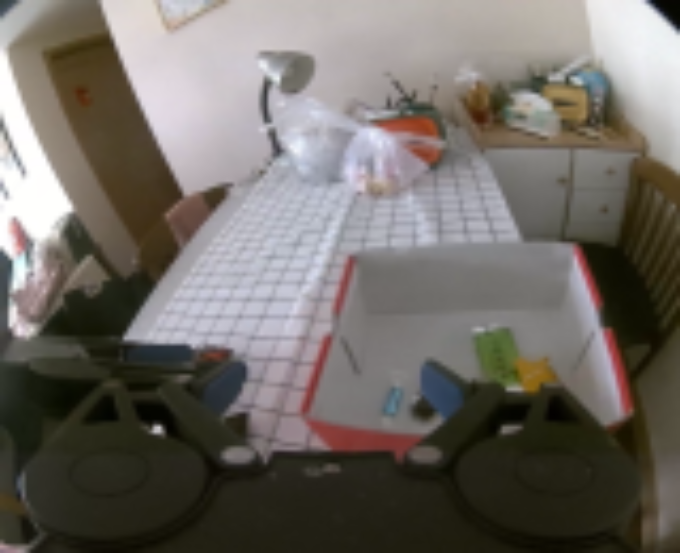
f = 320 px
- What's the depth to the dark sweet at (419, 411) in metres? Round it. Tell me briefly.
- Close to 0.32 m.
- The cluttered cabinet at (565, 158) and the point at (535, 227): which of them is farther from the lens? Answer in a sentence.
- The point at (535, 227) is the more distant one.
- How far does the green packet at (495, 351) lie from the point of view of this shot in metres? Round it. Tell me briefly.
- Depth: 0.32 m.
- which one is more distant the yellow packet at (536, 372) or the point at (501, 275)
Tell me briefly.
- The point at (501, 275), by depth.
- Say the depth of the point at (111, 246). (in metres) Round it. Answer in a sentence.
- It's roughly 1.89 m from the lens.
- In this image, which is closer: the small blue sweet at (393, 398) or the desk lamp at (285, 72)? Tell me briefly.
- Closer: the small blue sweet
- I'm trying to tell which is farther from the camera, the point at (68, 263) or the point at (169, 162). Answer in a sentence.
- The point at (68, 263) is farther.
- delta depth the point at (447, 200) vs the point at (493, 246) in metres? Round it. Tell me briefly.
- Around 0.28 m, I think.
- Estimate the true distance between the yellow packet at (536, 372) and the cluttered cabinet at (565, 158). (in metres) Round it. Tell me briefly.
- About 0.74 m apart.
